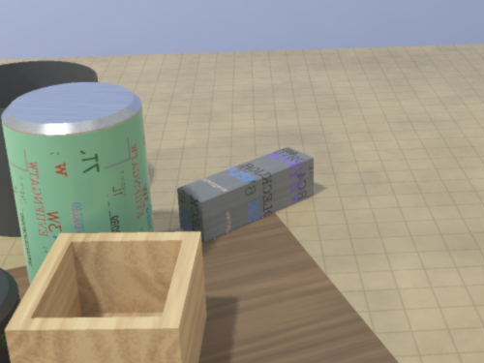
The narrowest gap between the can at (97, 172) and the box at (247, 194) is 31 mm.
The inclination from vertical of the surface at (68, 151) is 0°.
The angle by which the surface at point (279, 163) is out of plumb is 90°.
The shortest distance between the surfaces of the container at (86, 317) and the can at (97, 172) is 6 mm.
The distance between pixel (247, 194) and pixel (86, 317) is 138 mm.
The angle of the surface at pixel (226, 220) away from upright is 0°.
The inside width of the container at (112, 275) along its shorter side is 57 mm.
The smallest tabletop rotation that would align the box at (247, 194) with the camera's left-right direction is 39°.
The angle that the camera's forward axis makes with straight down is 64°.
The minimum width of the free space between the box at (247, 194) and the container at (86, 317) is 77 mm.
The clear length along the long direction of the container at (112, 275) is 65 mm.
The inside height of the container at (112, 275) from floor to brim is 44 mm.
